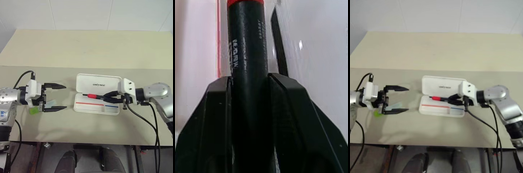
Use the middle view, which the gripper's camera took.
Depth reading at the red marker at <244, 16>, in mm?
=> I'd say 98 mm.
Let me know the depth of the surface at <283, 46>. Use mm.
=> The camera is 193 mm from the surface at <283, 46>.
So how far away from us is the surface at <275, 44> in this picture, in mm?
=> The depth is 193 mm.
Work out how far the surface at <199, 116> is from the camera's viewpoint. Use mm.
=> 69 mm.
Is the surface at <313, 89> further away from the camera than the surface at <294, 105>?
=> Yes.
